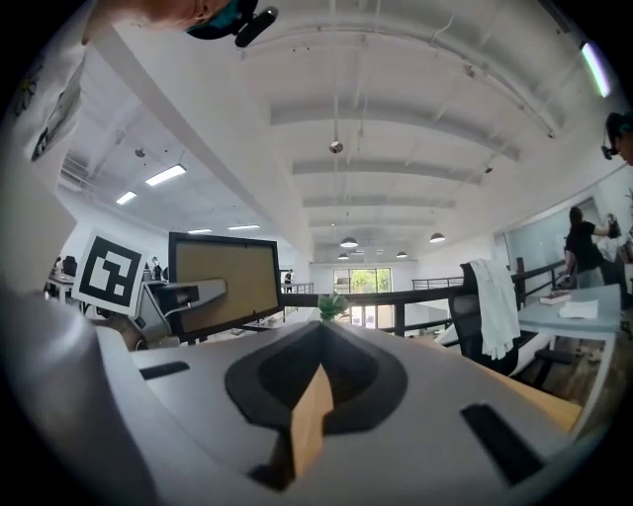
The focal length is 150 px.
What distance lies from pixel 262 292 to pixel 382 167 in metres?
3.885

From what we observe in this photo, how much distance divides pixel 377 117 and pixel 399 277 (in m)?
5.851

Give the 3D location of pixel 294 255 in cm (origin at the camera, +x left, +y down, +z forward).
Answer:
(94.7, 23.4, 535.3)

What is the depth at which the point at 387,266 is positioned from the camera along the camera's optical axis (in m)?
6.097

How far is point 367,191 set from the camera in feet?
13.665

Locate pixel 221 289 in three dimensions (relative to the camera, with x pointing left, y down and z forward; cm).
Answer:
(14.3, 5.8, 18.9)

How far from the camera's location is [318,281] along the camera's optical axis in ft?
20.631

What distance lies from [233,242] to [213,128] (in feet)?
5.022

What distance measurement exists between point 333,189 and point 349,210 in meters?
1.132

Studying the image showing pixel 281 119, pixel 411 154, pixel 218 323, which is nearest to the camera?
pixel 218 323

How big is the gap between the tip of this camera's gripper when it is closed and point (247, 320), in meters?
0.169

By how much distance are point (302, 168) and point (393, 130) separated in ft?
6.967

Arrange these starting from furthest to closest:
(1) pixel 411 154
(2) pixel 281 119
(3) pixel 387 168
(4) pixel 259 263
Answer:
(3) pixel 387 168, (1) pixel 411 154, (2) pixel 281 119, (4) pixel 259 263

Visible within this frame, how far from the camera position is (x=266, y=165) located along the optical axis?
2.179m

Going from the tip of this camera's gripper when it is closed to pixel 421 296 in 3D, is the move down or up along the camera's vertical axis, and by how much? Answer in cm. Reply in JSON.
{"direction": "down", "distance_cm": 24.4}

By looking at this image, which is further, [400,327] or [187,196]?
[187,196]

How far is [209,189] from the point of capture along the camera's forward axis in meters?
3.292

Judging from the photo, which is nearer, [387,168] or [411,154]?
[411,154]

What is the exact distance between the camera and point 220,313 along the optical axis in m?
0.189

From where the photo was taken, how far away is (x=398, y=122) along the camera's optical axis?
1.832 meters

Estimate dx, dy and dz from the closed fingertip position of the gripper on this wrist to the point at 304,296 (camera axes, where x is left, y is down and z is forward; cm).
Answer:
(8.9, 23.1, 75.1)

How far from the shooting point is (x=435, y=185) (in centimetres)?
347.7

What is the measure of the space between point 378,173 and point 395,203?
1471 millimetres

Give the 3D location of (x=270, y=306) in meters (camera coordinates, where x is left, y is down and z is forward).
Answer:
(0.090, 0.104, 0.251)

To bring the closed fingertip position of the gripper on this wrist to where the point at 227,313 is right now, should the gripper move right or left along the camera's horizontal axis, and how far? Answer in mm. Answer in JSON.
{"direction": "left", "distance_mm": 134}

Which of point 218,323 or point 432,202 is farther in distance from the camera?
point 432,202

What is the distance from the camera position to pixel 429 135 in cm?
207.8
